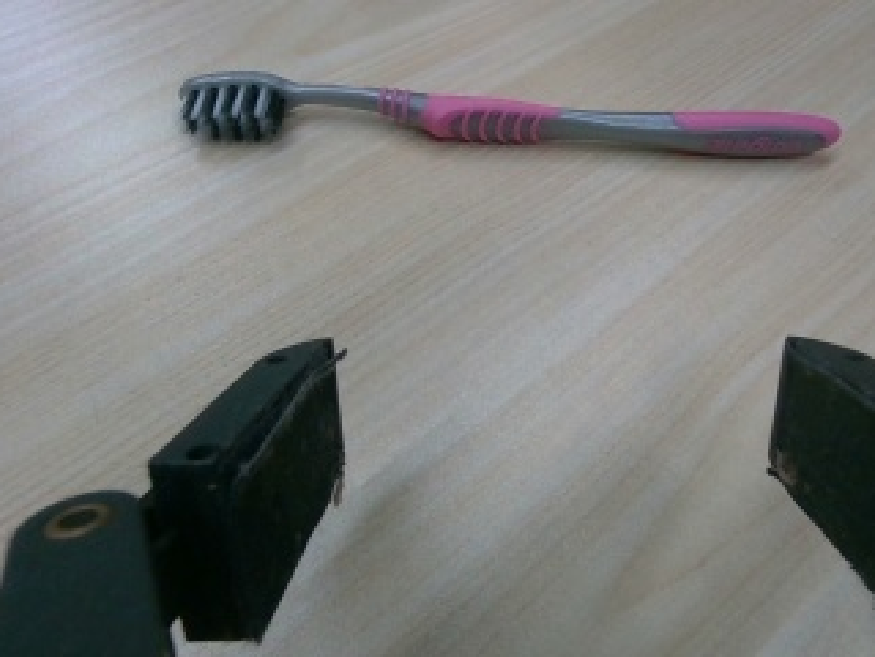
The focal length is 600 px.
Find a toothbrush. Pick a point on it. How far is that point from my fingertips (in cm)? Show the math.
Where the fingertips would meet: pixel (562, 368), depth ≈ 11.4 cm
Toothbrush: pixel (236, 105), depth ≈ 16.1 cm
Forward = object depth - fingertip depth = 16.1 - 11.4 = 4.7 cm
Right of the fingertips ≈ -8.5 cm
Down from the fingertips ≈ -6.8 cm
Distance = √(forward² + right² + down²) = √(4.7² + (-8.5)² + (-6.8)²) = 11.9 cm
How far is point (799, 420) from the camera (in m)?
0.088
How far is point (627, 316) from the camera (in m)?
0.143
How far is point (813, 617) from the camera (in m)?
0.111
